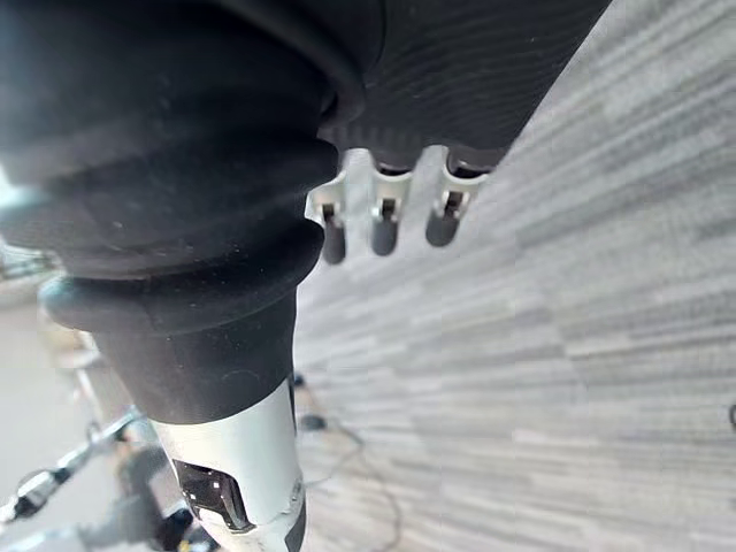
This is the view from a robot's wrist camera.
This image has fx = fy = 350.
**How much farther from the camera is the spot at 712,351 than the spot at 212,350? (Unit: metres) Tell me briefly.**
0.40 m more distance.

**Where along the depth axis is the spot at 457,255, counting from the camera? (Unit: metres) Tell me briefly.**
Around 0.69 m.

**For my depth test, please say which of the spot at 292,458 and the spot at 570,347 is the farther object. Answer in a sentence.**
The spot at 570,347 is further away.

